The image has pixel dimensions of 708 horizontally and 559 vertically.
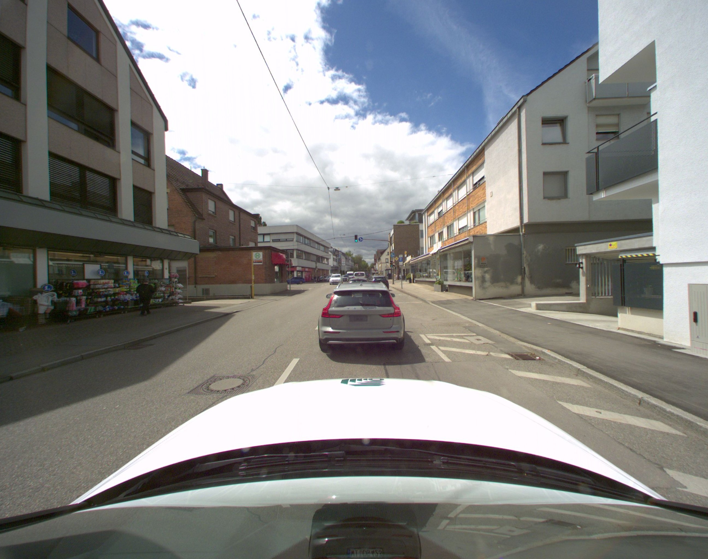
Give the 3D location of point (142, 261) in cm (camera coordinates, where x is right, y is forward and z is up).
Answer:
(-1080, 1325, 82)

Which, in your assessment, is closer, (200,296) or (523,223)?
(523,223)

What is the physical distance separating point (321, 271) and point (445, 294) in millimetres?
63570

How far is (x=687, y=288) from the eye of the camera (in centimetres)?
475

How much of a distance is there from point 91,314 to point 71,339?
391cm

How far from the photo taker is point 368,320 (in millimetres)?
5129

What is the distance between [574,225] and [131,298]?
71.9 ft

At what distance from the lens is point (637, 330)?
612 centimetres

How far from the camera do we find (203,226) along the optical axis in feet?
81.3

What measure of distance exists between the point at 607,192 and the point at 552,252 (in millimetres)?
8089

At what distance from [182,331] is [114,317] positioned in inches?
172

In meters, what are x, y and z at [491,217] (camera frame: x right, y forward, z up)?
(8.69, 17.42, 3.92)

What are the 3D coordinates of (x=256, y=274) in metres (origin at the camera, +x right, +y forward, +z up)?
(-9.06, 23.45, 0.26)

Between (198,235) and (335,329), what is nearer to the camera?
(335,329)

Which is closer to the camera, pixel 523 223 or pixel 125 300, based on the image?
pixel 125 300

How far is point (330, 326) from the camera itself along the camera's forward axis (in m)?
5.17

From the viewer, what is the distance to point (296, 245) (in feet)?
185

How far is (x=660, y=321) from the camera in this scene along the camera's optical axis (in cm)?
551

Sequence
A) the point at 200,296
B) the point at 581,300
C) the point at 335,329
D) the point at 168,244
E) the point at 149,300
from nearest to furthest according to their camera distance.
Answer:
the point at 335,329 → the point at 581,300 → the point at 149,300 → the point at 168,244 → the point at 200,296

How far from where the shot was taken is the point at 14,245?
8109 mm

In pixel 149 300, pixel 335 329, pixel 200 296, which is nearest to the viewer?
pixel 335 329

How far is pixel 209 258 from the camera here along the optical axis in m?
23.6

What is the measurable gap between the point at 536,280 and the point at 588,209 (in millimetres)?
4247
